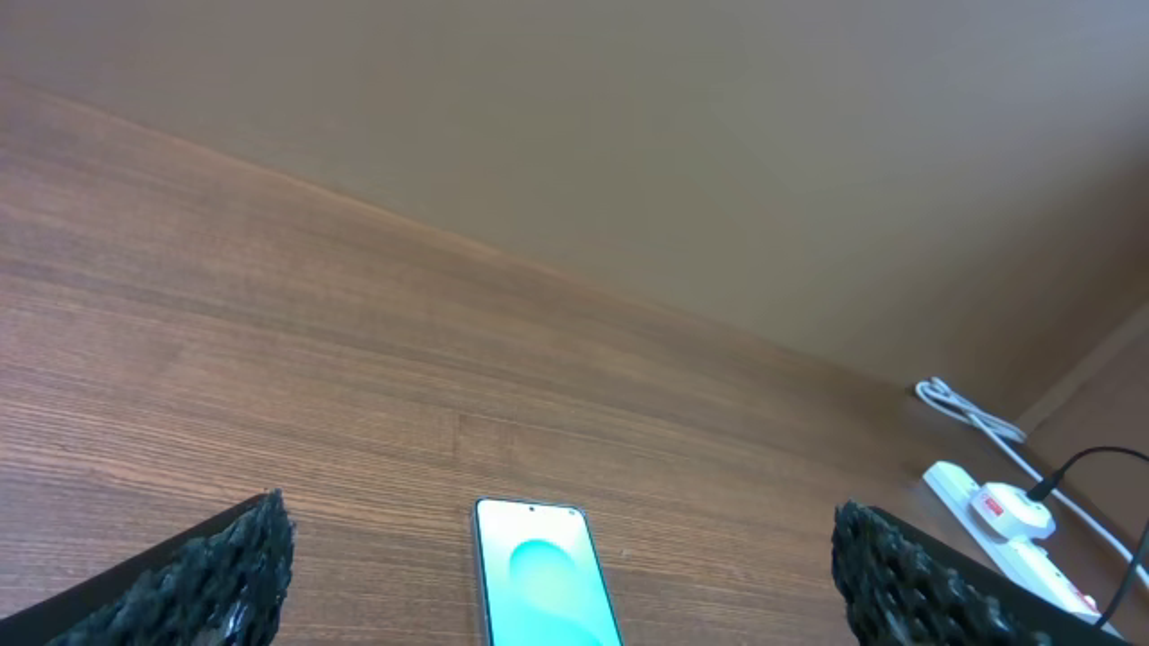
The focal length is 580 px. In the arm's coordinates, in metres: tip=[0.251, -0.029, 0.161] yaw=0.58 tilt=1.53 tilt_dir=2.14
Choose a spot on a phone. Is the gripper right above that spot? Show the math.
Phone: pixel (544, 594)
Spot straight below the gripper: below the image
Offset right in the image: about 0.063 m
Offset up in the image: about 0.125 m
Image right, in the arm's axes = (cos(yaw), sin(yaw)) = (cos(0.58), sin(0.58)) = (0.836, 0.548)
Image up, in the arm's axes = (-sin(yaw), cos(yaw)) = (-0.548, 0.836)
Move = offset right * image right + offset up * image up = 0.063 * (0.836, 0.548) + 0.125 * (-0.548, 0.836) = (-0.016, 0.139) m
Target = tip + move = (0.251, -0.029) + (-0.016, 0.139) = (0.235, 0.110) m
Length of the move = sqrt((-0.016)^2 + 0.139^2) = 0.140 m
Lined up (within 0.02 m)? 0.140 >= 0.02, so no
